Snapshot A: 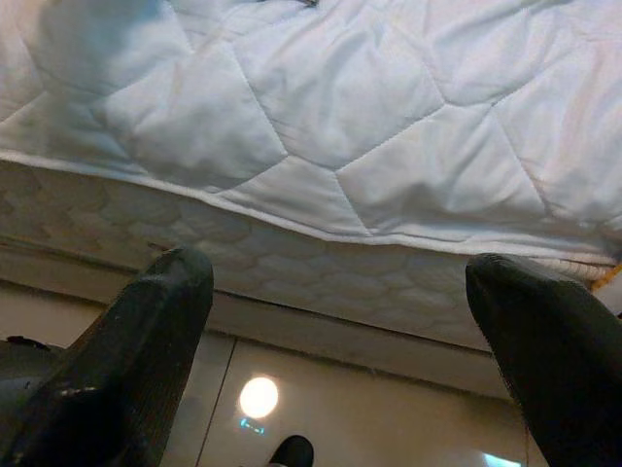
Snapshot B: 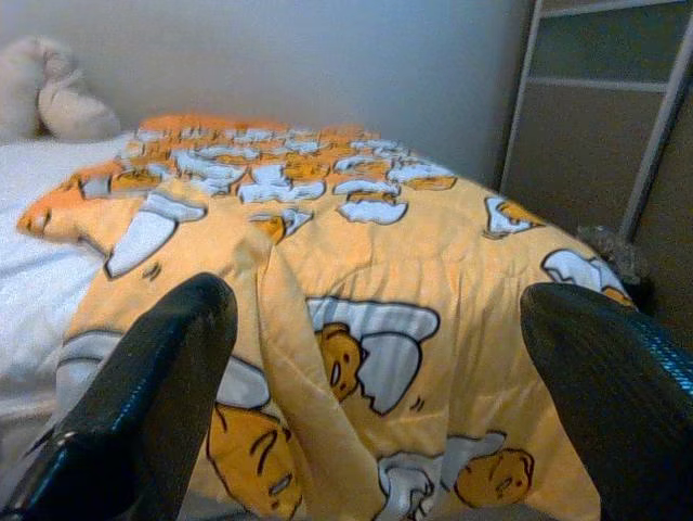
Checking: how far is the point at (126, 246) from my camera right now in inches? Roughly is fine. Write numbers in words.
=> Twenty-one inches
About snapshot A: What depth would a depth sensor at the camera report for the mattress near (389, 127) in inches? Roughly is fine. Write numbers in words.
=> Eleven inches
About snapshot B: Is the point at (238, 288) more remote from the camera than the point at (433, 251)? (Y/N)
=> N
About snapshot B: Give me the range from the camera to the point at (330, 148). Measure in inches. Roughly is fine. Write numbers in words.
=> Forty-eight inches
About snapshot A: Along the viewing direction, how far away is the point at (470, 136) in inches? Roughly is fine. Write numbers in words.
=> Ten inches
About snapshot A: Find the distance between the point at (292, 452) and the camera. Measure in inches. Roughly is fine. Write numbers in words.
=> Twenty-four inches
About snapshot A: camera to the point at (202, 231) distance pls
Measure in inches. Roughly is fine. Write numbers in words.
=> Fifteen inches
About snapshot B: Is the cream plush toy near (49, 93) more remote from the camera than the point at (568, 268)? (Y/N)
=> Y
